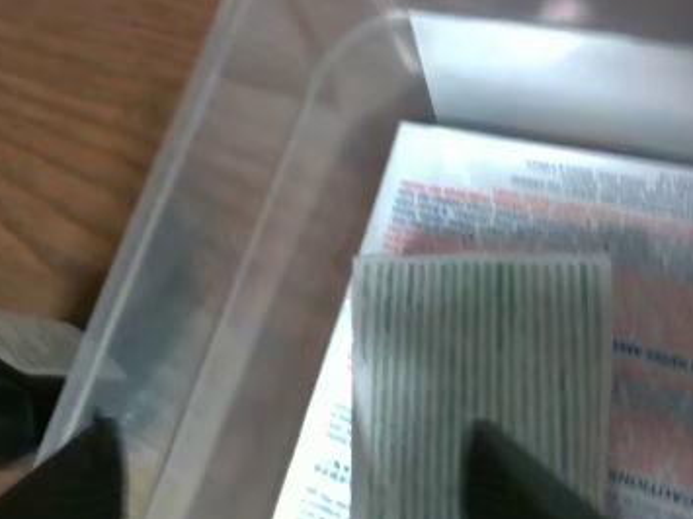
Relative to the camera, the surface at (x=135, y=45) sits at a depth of 24.2 centimeters.
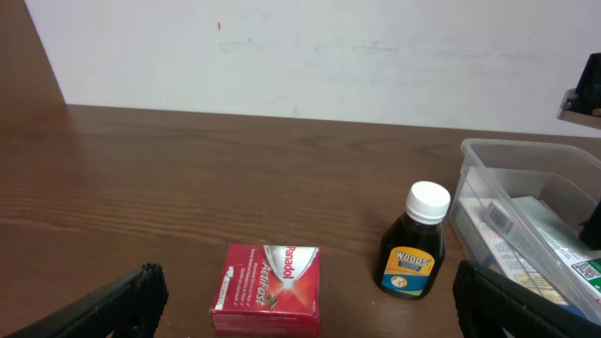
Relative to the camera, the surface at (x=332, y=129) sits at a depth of 58.6 centimeters.
